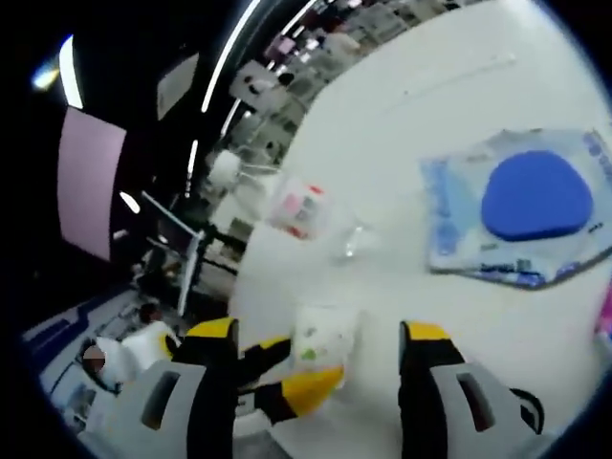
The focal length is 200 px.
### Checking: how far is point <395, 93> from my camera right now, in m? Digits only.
0.307

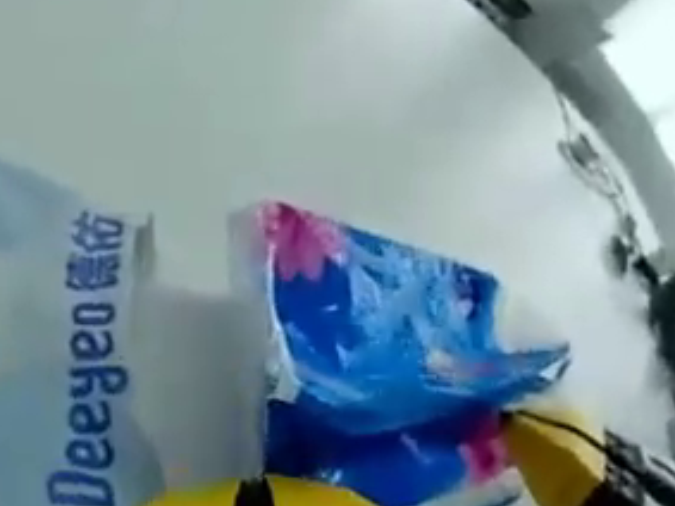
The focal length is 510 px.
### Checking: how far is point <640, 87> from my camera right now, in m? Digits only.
1.967

